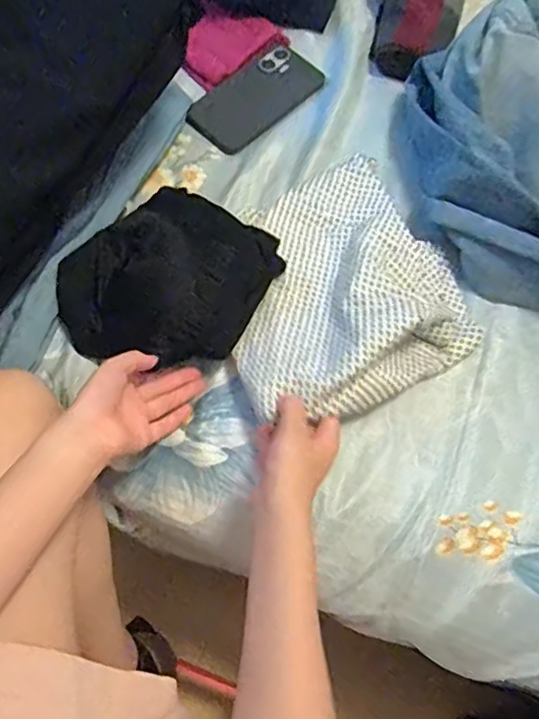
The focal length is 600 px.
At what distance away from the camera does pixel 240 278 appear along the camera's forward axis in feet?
1.800

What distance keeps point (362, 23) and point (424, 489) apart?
573 mm

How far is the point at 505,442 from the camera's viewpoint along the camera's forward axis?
1.877ft

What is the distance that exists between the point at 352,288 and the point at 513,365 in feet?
0.600

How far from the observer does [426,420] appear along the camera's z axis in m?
0.573

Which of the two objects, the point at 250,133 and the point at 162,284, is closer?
the point at 162,284

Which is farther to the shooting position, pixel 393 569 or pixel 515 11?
pixel 515 11

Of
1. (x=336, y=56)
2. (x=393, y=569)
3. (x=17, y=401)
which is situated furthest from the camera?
(x=336, y=56)

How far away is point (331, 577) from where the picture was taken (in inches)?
21.03

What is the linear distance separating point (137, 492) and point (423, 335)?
305 mm

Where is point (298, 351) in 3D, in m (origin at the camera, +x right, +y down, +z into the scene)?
(0.023, -0.006, 0.531)

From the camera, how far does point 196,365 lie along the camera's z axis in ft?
1.795

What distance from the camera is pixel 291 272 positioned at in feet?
1.925

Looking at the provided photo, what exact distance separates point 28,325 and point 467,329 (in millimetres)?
412

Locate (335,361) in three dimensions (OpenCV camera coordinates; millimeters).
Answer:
(54, 2, 519)

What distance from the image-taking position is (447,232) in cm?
63.3

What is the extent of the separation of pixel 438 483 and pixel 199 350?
244 mm

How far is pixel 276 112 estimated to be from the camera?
2.344 feet

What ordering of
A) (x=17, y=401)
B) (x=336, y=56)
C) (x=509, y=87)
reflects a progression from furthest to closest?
(x=336, y=56) → (x=509, y=87) → (x=17, y=401)

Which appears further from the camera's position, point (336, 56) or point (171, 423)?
point (336, 56)

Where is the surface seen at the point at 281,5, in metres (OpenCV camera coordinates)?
(0.011, -0.426, 0.760)

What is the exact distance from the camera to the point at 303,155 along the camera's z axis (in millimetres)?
683

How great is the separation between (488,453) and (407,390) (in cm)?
8.9
